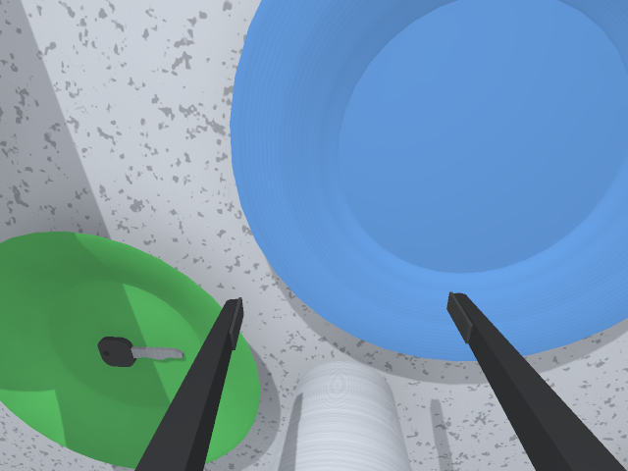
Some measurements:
depth at the surface at (488, 293) (inches)	6
the key at (129, 353) camera distance (inches)	8
the plate at (440, 165) distance from lens (inches)	6
the surface at (253, 65) depth value (inches)	5
deeper of the surface at (440, 404) and the surface at (500, 83)	surface at (440, 404)
camera range to the surface at (626, 140) (inches)	5
the surface at (435, 288) or the surface at (367, 81) in front	surface at (367, 81)
3D distance between the plate at (440, 165) and the key at (129, 353) (inches)	7
